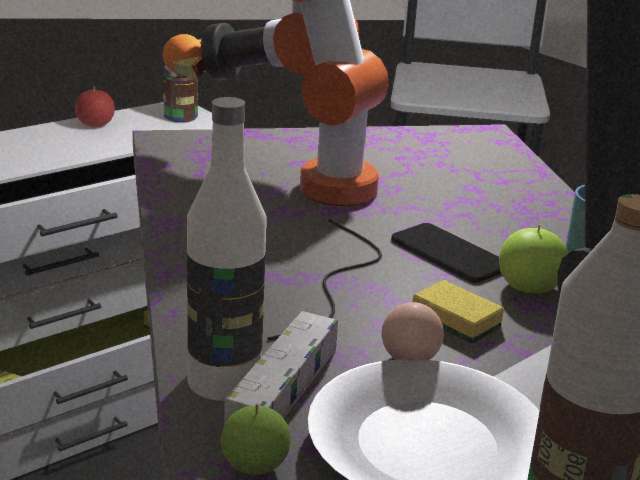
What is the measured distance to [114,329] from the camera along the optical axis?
7.645ft

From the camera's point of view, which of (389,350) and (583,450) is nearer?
(583,450)

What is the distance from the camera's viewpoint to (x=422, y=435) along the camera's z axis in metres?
0.996

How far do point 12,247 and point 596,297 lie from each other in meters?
1.329

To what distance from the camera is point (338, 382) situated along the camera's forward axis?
1038 mm

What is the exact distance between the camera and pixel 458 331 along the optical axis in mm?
1171

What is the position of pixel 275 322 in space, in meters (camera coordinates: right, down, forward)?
(-0.051, 0.094, 1.181)

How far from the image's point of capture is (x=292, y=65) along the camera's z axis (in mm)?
1478

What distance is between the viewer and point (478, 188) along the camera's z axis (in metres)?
1.571

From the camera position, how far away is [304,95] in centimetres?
144.6

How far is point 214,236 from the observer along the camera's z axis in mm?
959

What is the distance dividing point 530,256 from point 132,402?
1.168 m

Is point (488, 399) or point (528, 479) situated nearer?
point (528, 479)

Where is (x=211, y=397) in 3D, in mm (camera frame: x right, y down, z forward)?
(-109, 158, 1038)

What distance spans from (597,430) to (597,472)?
1.56 inches

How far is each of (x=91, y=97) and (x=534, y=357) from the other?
1283mm

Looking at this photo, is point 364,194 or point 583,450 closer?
point 583,450
